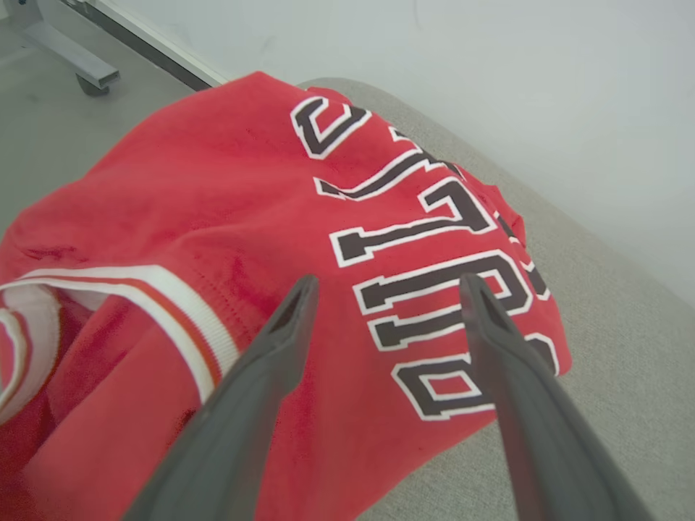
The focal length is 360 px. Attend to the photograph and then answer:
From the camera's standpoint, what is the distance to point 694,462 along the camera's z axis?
240mm

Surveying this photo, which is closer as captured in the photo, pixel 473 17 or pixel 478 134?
pixel 473 17

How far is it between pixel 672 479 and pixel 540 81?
0.433m

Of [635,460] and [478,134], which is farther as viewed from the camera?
[478,134]

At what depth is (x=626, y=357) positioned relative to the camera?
284 mm

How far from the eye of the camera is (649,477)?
0.222 meters

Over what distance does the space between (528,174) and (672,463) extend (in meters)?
0.384

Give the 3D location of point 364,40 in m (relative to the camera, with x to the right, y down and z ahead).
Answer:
(0.024, -0.296, 0.474)

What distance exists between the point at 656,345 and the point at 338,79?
0.522 meters

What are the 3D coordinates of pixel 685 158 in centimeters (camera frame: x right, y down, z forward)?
(42.0, -12.9, 38.2)

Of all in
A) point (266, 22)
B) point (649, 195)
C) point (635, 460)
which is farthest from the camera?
point (266, 22)

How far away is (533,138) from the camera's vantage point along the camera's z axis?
454mm

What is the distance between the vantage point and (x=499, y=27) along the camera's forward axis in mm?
394

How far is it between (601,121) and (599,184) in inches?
3.50

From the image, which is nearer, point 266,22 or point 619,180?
point 619,180

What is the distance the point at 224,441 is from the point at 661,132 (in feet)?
1.791

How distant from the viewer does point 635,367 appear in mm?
280

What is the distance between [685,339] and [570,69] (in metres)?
0.336

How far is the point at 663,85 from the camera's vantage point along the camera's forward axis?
0.352 m

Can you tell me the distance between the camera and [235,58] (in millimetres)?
589

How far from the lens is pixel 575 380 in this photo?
0.253 metres

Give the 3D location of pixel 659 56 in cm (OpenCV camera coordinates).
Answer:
(33.8, -22.4, 33.8)

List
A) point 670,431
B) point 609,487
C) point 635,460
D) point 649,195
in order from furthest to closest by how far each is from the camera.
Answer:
point 649,195, point 670,431, point 635,460, point 609,487
